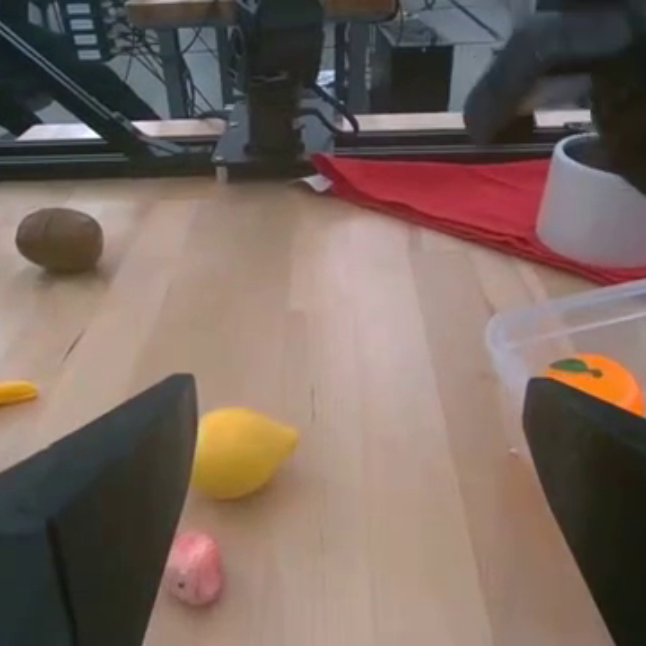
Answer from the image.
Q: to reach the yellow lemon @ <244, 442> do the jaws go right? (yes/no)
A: No.
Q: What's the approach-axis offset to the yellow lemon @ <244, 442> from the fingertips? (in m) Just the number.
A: 0.141
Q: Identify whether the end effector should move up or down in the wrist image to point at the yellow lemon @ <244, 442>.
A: down
